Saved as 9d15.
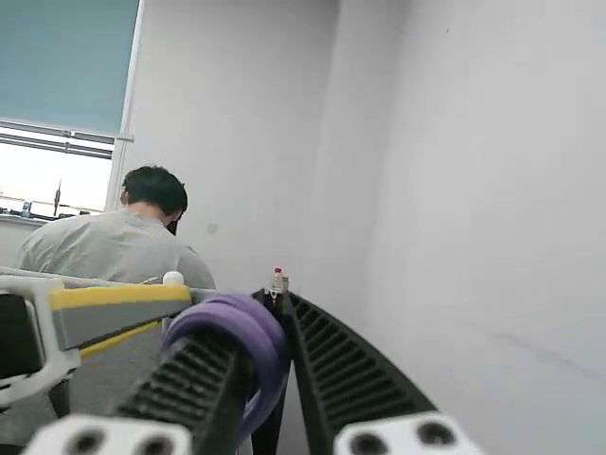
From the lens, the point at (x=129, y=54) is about 2.17 meters away.
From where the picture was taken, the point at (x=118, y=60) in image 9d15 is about 2.17 meters away.
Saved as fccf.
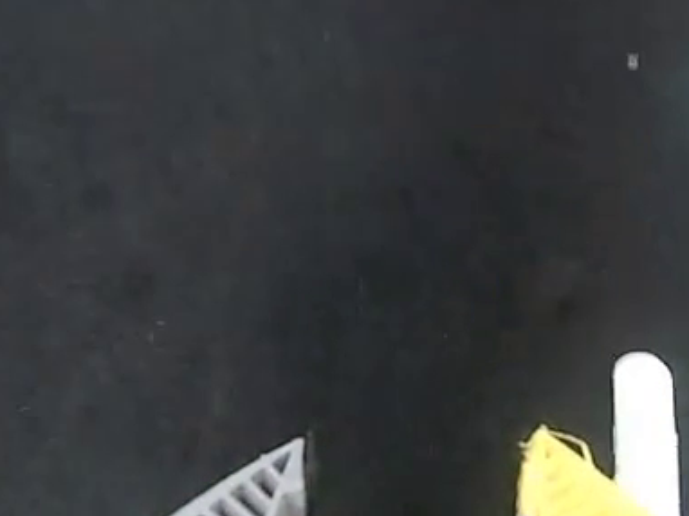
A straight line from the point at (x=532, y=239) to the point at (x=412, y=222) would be 0.03 meters long.
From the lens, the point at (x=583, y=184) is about 0.19 meters away.
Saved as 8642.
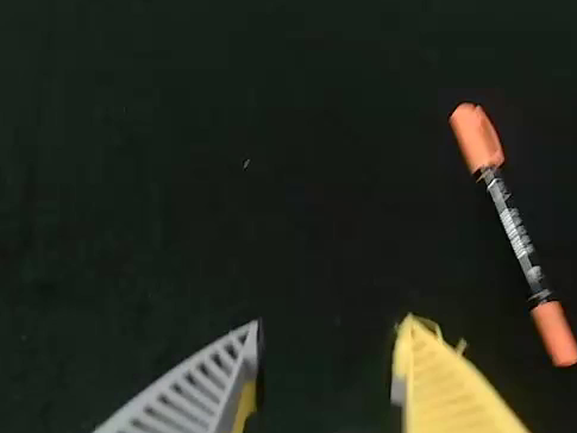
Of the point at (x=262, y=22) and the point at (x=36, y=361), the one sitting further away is the point at (x=262, y=22).
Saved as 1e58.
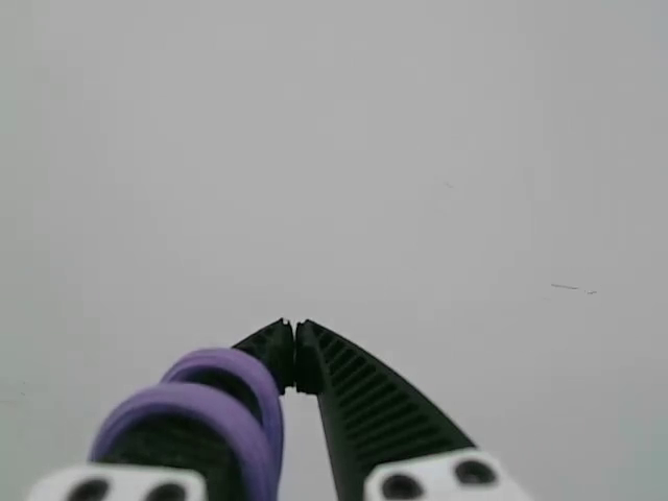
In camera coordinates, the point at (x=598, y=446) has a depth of 0.35 meters.
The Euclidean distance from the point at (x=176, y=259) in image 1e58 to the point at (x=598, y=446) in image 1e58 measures 0.34 meters.
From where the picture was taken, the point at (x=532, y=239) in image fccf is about 0.18 meters away.
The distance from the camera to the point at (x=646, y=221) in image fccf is 0.19 meters.
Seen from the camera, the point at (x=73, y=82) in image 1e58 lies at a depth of 0.35 meters.
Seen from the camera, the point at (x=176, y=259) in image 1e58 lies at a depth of 0.37 meters.
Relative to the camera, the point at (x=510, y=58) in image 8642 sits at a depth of 0.33 meters.
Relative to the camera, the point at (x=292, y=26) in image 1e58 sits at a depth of 0.34 meters.
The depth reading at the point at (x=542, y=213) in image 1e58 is 0.34 meters.
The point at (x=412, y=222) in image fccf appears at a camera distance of 0.18 meters.
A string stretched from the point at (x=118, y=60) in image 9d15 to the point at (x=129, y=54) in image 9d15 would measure 0.06 meters.
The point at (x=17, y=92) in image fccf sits 0.17 meters from the camera.
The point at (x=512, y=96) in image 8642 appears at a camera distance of 0.32 meters.
